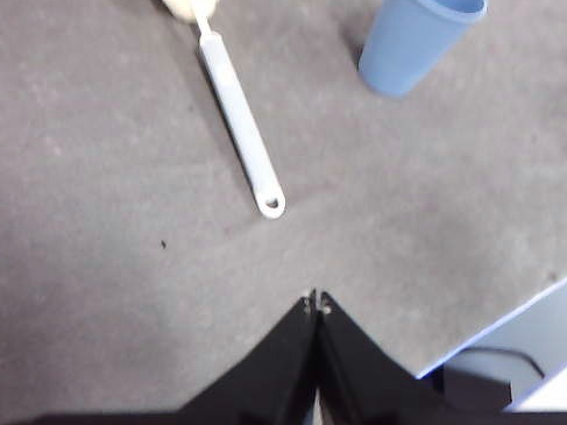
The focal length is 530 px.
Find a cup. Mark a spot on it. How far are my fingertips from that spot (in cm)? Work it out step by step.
Where the fingertips would meet: pixel (315, 310), depth ~ 13.3 cm
Cup: pixel (409, 13), depth ~ 42.6 cm
Forward = object depth - fingertip depth = 42.6 - 13.3 = 29.3 cm
Right of the fingertips ~ 7.5 cm
Down from the fingertips ~ -18.0 cm
Distance = sqrt(forward**2 + right**2 + down**2) = sqrt(29.3**2 + 7.5**2 + (-18.0)**2) = 35.2 cm
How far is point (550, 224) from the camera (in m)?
0.486
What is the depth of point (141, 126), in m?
0.388
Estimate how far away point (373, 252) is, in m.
0.401
